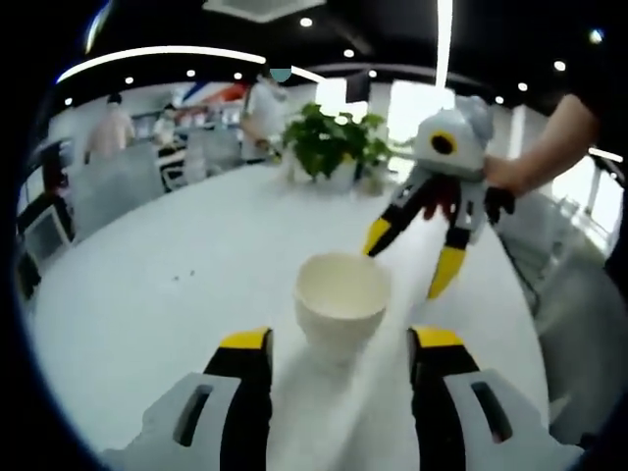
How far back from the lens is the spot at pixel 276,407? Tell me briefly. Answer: 149mm, roughly.
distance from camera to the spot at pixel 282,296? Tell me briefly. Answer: The camera is 283mm from the spot at pixel 282,296.
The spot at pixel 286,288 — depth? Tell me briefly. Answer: Its depth is about 297mm.
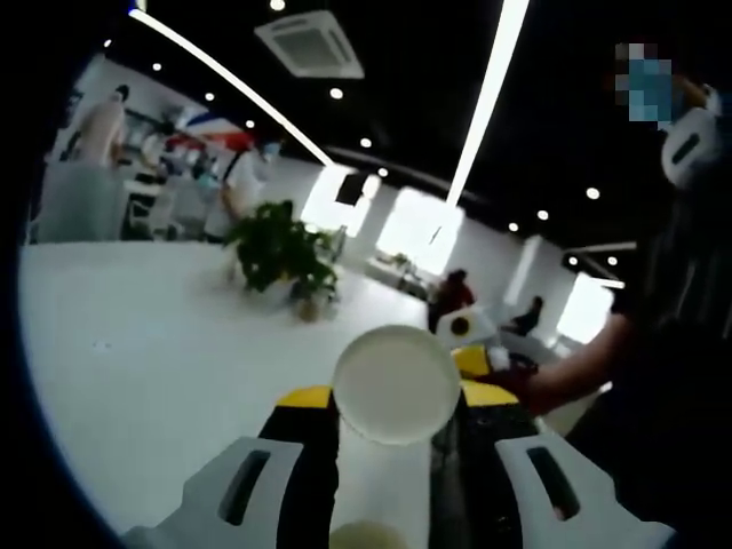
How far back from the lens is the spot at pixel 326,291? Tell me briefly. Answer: 792mm, roughly.
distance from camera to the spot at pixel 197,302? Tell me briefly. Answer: The camera is 502mm from the spot at pixel 197,302.
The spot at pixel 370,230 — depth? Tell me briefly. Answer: Its depth is about 5330mm.
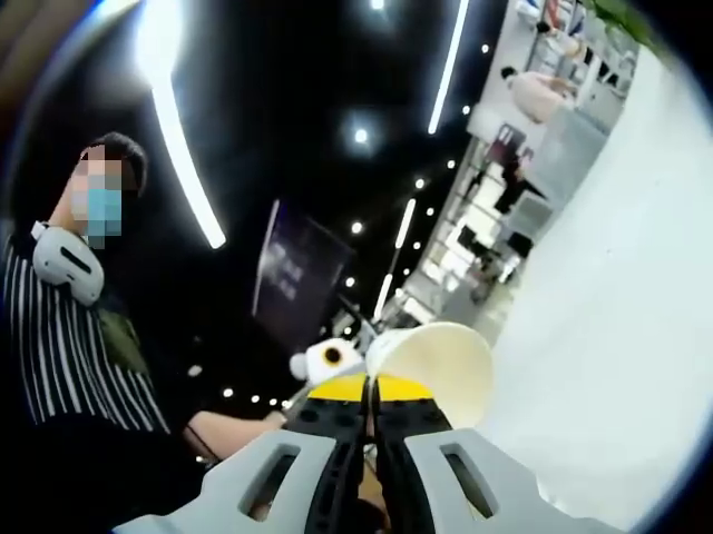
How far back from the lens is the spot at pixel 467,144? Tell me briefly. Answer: 4603mm, roughly.
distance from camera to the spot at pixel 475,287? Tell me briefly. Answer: The camera is 5358mm from the spot at pixel 475,287.
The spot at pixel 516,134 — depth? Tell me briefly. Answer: Its depth is about 2144mm.
